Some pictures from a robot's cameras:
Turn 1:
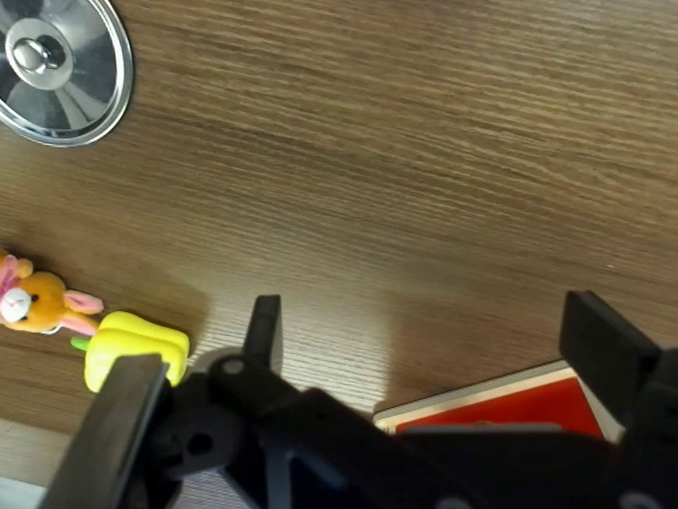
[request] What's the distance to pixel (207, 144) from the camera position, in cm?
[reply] 28.6
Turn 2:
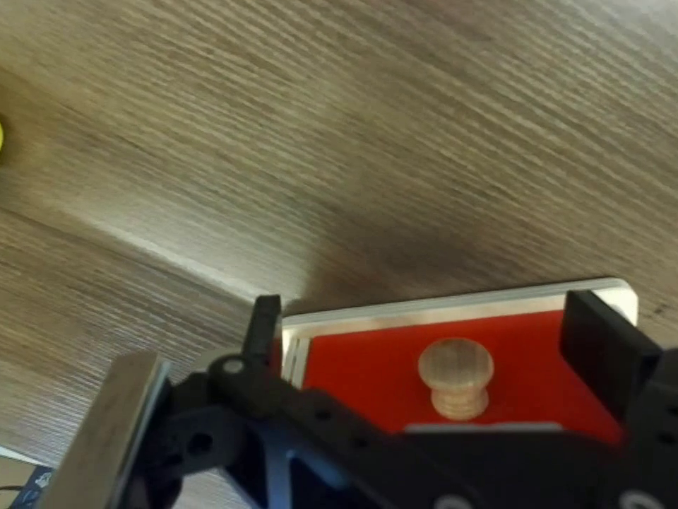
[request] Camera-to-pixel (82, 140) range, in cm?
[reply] 20.7
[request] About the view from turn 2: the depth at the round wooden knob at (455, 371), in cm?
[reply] 17.0
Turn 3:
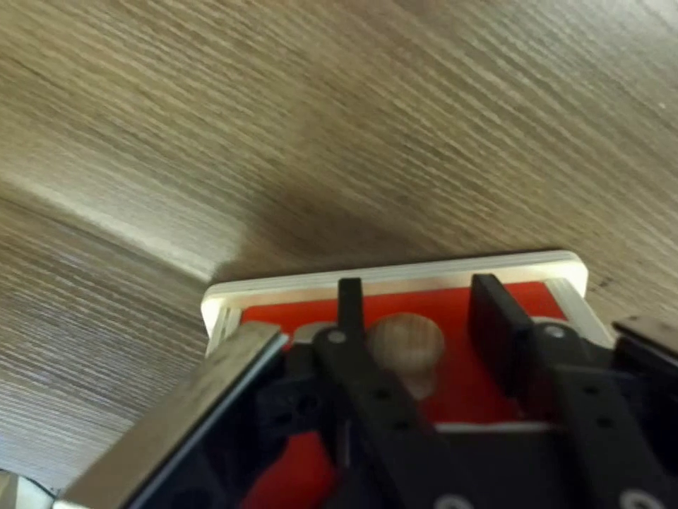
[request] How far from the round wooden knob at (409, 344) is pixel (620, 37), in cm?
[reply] 11.6
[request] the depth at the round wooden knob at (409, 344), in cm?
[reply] 15.9
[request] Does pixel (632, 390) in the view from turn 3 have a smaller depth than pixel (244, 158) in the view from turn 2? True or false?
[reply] true
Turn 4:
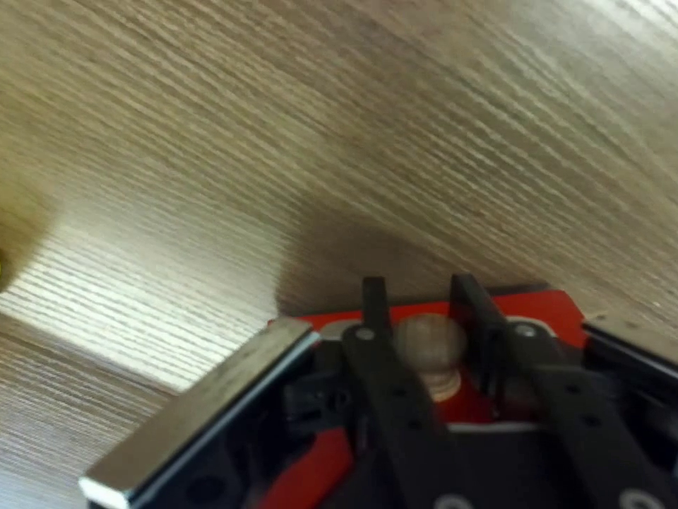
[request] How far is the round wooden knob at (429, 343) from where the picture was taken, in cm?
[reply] 12.3
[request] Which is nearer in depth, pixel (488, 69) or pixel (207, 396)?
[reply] pixel (207, 396)
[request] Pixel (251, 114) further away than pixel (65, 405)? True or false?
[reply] false
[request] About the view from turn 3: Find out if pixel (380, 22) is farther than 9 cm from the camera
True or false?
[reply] true
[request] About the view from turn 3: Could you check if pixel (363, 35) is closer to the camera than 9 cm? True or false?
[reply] false
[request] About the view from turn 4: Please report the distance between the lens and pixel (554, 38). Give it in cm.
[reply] 16.0
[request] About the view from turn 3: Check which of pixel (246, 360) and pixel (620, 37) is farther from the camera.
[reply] pixel (620, 37)
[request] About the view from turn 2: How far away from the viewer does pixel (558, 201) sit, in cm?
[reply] 19.8
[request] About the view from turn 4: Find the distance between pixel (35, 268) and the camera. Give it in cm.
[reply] 20.8
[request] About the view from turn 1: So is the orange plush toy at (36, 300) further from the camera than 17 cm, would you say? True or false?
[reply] true
